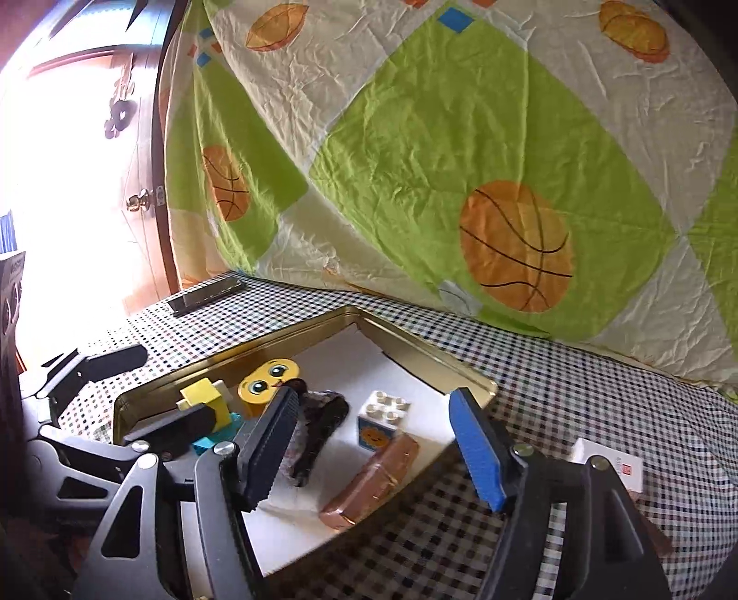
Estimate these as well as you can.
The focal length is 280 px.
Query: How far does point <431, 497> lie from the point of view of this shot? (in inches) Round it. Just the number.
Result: 7
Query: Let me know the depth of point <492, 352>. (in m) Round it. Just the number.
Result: 0.34
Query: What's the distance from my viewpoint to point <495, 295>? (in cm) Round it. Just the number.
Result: 34
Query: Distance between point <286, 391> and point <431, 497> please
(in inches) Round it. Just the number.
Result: 6
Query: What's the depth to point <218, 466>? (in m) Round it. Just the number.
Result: 0.06
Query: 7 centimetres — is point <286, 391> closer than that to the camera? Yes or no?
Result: No.
